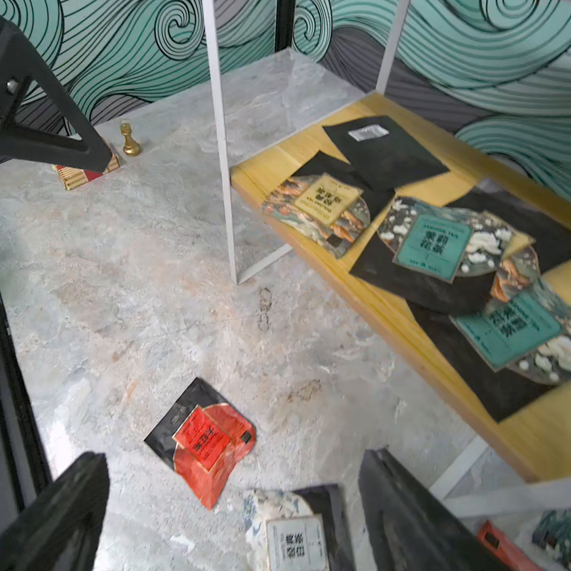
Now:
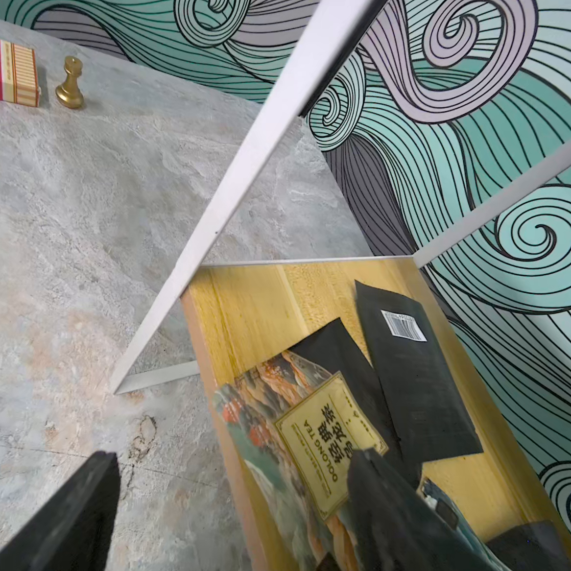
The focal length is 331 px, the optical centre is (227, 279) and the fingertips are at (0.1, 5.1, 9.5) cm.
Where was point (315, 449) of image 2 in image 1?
[315, 205]
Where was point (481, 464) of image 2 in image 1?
[447, 177]
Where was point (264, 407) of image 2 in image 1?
[284, 201]
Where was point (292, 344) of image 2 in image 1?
[292, 173]
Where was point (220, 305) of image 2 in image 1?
[249, 176]
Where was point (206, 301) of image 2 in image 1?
[242, 178]
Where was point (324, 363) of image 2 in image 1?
[314, 173]
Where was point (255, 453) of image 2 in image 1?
[285, 216]
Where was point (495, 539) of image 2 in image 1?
[452, 202]
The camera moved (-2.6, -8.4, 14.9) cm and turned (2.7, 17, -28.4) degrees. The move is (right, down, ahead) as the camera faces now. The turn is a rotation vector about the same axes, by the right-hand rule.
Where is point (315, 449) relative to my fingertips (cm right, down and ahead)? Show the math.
Match in image 1: (315, 205)
Lens distortion: small, but non-square pixels can throw off triangulation
Estimated depth ≈ 13.4 cm
Right of the camera ≈ 3.6 cm
Down from the camera ≈ 6.4 cm
From the fingertips = (right, down, depth) − fingertips = (3.6, 6.4, 13.4) − (0.1, 5.1, 9.5) = (3.5, 1.3, 3.9) cm
Is that point where the fingertips would close? no
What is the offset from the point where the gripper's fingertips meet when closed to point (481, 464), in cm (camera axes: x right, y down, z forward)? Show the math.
Match in image 1: (447, 177)
Lens distortion: small, but non-square pixels can throw off triangulation
Estimated depth ≈ 17.6 cm
Right of the camera ≈ 13.5 cm
Down from the camera ≈ 9.2 cm
From the fingertips = (right, down, depth) − fingertips = (13.5, 9.2, 17.6) − (0.1, 5.1, 9.5) = (13.4, 4.1, 8.1) cm
Is that point where the fingertips would close? no
